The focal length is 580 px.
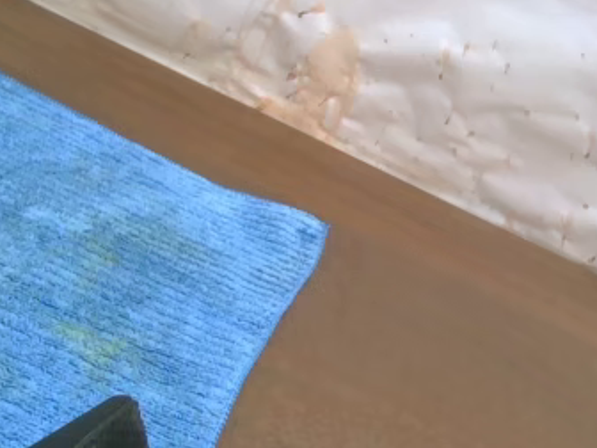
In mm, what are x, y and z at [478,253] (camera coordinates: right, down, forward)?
(176, 29, 546)

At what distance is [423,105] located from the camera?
0.588 m

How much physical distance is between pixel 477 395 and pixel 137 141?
32.8 centimetres

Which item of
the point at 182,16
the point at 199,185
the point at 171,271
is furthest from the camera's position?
the point at 182,16

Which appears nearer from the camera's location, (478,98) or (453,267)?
(453,267)

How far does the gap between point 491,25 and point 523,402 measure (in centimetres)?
35.6

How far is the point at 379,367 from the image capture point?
0.367m

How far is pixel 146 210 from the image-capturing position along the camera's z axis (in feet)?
1.361

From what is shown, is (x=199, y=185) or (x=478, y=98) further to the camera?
(x=478, y=98)

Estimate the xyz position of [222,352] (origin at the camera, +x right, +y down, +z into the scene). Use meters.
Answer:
(-0.041, 0.072, 0.332)

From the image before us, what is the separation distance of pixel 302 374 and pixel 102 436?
0.259m

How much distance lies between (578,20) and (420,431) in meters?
0.416

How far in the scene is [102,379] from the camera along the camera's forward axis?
293mm

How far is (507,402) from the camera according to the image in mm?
381

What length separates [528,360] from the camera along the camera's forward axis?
0.431m

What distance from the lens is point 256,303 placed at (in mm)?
375

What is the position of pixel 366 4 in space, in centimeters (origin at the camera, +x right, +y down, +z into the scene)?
(6.9, -21.7, 56.4)

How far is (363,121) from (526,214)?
0.205 meters

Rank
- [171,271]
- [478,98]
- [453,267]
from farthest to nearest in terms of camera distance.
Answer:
[478,98] > [453,267] > [171,271]

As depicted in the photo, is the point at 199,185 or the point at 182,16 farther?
the point at 182,16

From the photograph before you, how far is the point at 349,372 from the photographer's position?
0.355 meters

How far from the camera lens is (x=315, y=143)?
24.19 inches

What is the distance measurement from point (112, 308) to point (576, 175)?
0.471 metres
